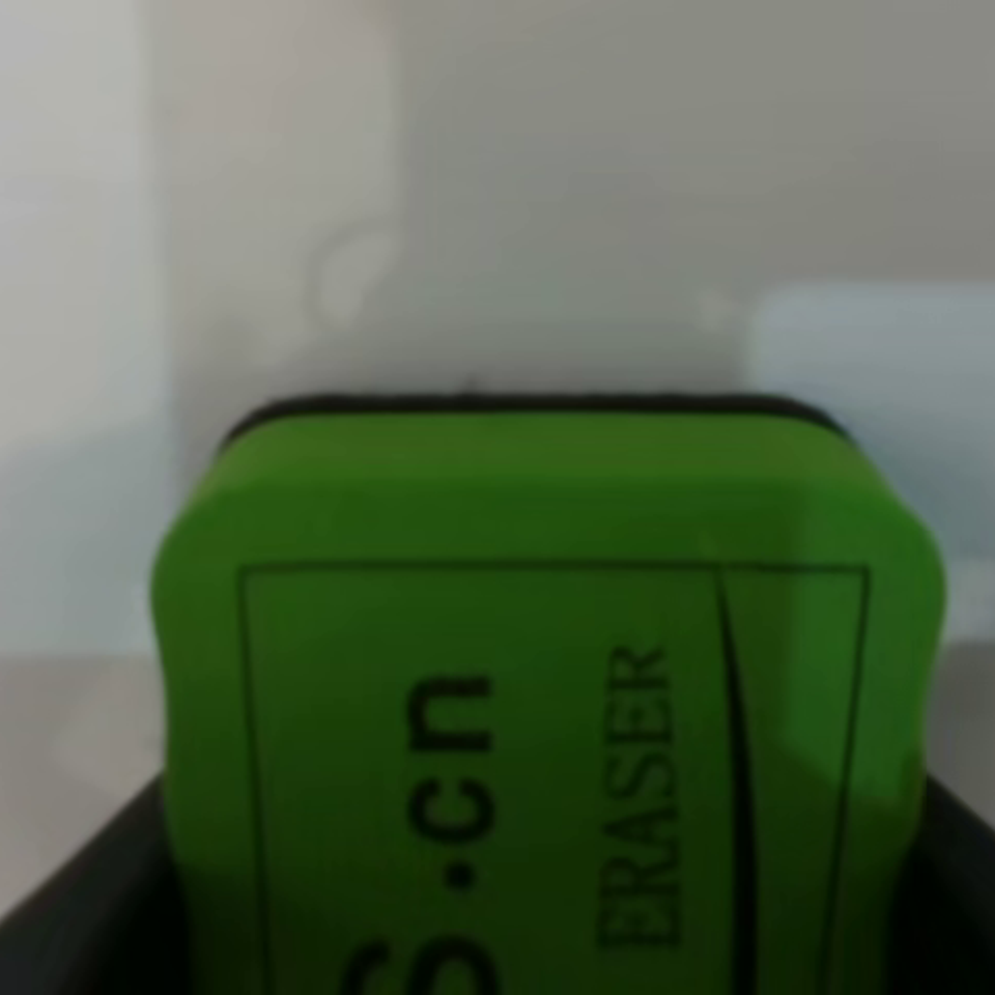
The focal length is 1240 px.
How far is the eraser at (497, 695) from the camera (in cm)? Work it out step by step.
Physical span ~ 5.5 cm
Endpoints: (166, 695), (925, 695)
Apparent span = 925 - 166 = 759 px
Distance = focal length * physical span / apparent span = 1240 * 5.5 / 759 = 9.0 cm
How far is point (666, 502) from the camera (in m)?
0.087
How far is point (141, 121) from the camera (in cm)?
9.5
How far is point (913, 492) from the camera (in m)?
0.106
